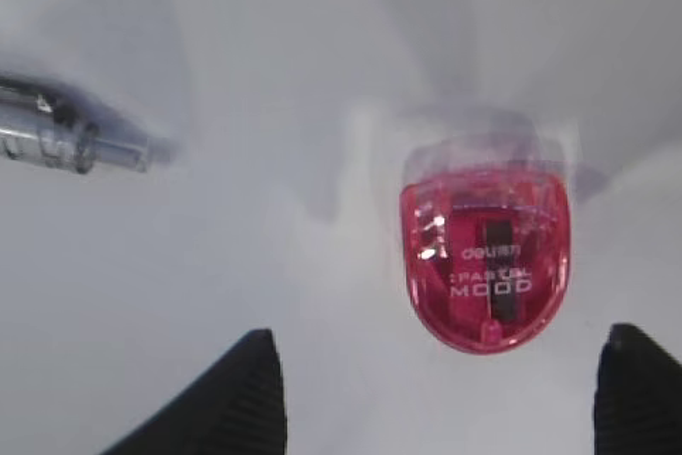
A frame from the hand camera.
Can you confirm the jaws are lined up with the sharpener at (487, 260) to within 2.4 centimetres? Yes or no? yes
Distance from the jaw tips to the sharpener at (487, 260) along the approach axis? Approximately 2.8 centimetres.
